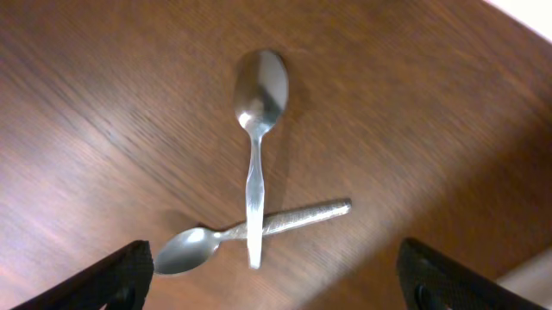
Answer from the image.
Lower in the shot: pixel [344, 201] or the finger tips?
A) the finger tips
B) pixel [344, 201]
A
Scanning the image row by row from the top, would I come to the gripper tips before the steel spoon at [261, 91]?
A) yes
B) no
B
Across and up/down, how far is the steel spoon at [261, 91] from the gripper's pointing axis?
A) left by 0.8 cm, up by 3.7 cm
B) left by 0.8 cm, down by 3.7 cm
A
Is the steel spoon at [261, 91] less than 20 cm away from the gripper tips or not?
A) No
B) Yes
B
